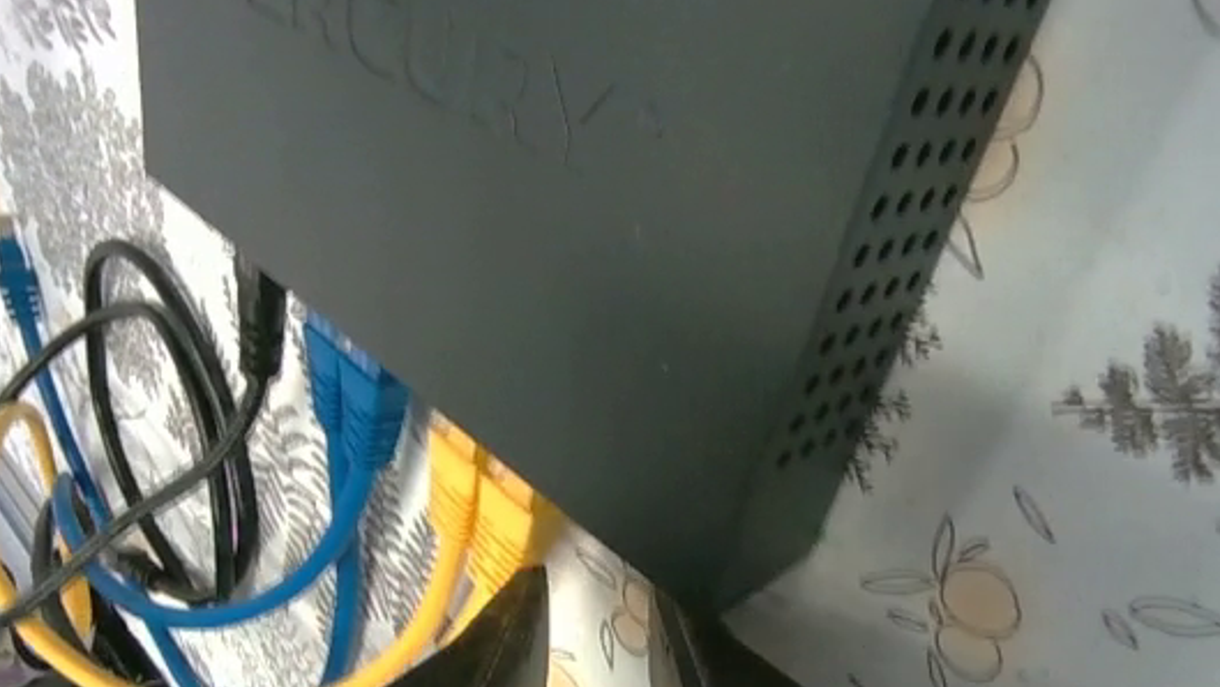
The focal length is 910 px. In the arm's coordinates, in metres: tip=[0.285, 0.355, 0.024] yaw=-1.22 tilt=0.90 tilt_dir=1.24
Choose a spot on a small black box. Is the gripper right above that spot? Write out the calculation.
Small black box: pixel (619, 171)
Spot straight below the gripper: (639, 568)
Gap right in the picture ≈ 0.020 m, after correcting for the viewing angle (in raw pixels, the point is left of the landing spot)
Gap up in the picture ≈ 0.065 m
Picture right, in the arm's axes = (cos(yaw), sin(yaw)) = (cos(-1.22), sin(-1.22)) = (0.344, -0.939)
Picture up, in the arm's axes = (-sin(yaw), cos(yaw)) = (0.939, 0.344)
Move = gap right × picture right + gap up × picture up = 0.020 × (0.344, -0.939) + 0.065 × (0.939, 0.344) = (0.068, 0.004) m
Target = tip + move = (0.285, 0.355) + (0.068, 0.004) = (0.353, 0.359) m
Distance to move = √(0.068² + 0.004²) = 0.068 m
Lined up (within 0.02 m)? 0.068 ≥ 0.02, so no
